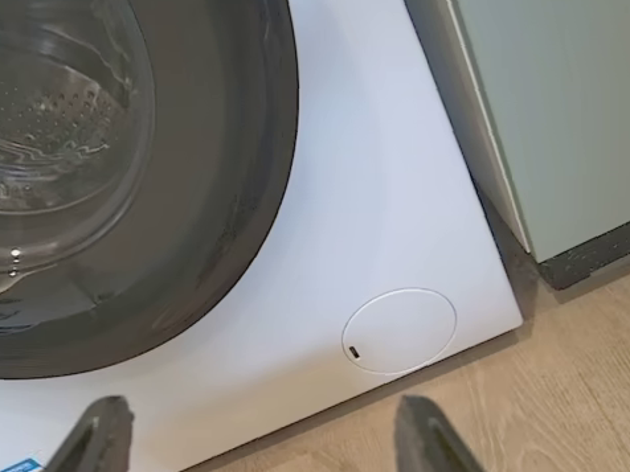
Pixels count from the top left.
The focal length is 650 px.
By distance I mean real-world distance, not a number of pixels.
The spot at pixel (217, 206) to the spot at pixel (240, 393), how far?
25.2 centimeters
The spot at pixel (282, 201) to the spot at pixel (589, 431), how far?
34.8 centimeters
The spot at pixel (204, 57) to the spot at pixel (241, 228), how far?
13.0 centimeters
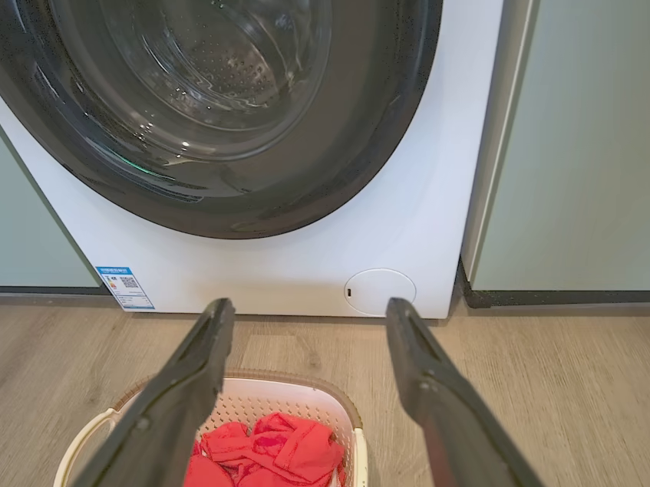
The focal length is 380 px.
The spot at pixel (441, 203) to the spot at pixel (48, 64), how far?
49.9 centimeters
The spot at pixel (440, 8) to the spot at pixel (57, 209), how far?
58.6 centimeters
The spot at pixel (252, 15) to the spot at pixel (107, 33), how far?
17.0 centimeters
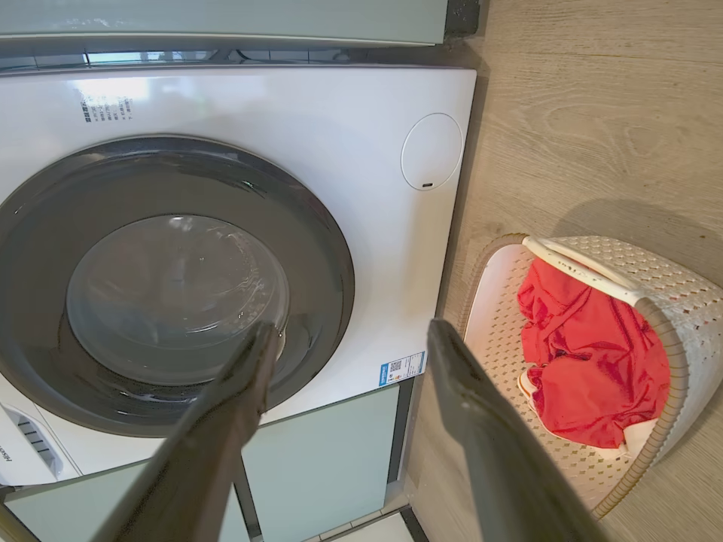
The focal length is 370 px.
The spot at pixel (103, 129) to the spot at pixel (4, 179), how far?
12.0 centimeters
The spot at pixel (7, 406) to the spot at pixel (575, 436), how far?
76.7 centimeters
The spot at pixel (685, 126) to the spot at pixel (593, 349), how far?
23.8 centimeters
